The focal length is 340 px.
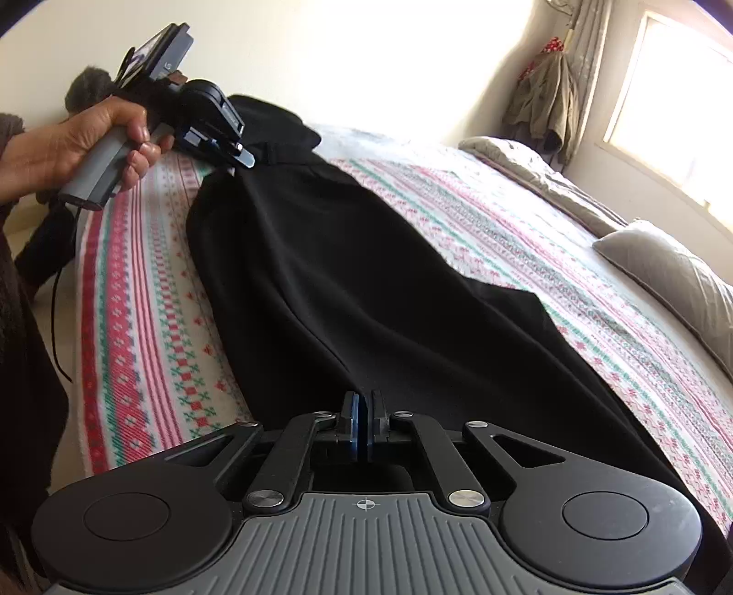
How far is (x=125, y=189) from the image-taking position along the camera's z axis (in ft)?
0.716

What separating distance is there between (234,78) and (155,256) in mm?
1237

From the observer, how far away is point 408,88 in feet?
4.988

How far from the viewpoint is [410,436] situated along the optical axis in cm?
8.9

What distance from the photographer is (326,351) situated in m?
0.157

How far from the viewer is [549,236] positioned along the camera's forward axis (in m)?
0.641

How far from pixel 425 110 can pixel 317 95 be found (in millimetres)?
710

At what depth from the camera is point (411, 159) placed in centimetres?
76.6

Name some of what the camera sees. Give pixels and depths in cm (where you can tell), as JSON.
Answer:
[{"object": "long black fabric pants", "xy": [366, 283]}, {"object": "red-and-green patterned knit blanket", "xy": [138, 348], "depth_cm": 16.4}]

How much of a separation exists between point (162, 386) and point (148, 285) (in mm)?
93

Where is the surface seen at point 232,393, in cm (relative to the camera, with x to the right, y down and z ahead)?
(-7.0, 3.9, 16.1)

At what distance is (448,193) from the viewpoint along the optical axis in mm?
607

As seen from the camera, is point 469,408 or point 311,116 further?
point 311,116

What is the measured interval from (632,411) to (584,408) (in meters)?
0.167

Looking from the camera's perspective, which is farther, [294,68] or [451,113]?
[451,113]

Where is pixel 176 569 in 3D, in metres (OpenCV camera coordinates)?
(-0.029, 0.038, 0.034)

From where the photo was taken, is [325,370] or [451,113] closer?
[325,370]

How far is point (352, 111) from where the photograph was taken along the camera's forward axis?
1.460 m
